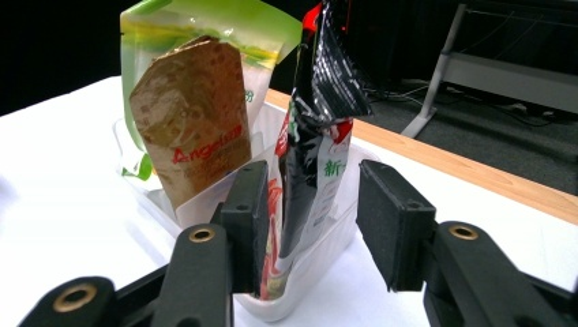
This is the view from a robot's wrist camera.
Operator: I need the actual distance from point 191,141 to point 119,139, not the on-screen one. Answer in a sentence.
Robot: Going straight from point 191,141 to point 119,139 covers 11.6 cm.
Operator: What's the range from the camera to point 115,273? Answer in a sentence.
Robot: The camera is separated from point 115,273 by 26.2 cm.
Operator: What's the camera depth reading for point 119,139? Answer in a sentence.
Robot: The scene depth at point 119,139 is 28.9 cm.
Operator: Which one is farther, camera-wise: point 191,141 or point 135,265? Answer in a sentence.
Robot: Of point 191,141 and point 135,265, the more remote from the camera is point 135,265.
